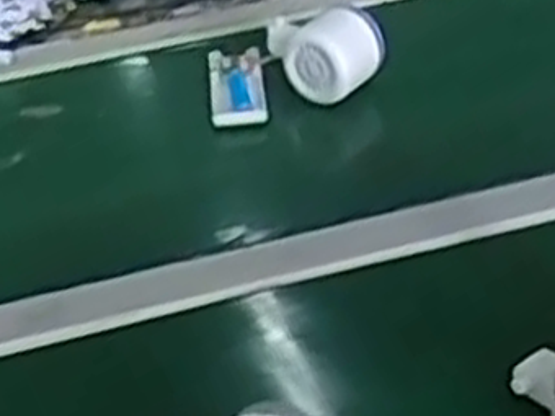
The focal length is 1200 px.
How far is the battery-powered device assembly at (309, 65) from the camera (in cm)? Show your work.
Edges: (209, 87), (385, 41)
Physical size ≈ 13.4 cm
Apparent size = √((385 − 209)² + (87 − 41)²) = 182 px
Depth = focal length × physical size / apparent size = 1200 × 13.4 / 182 = 88.4 cm
